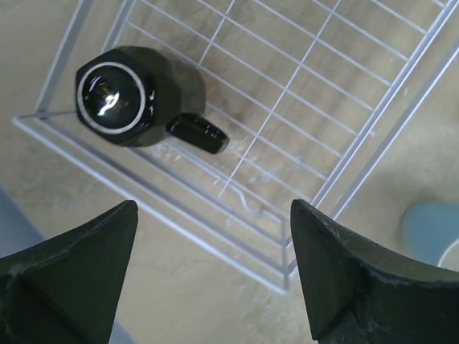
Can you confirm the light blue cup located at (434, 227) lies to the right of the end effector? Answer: Yes.
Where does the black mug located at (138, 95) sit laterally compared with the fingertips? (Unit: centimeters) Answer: 5.1 centimetres to the left.
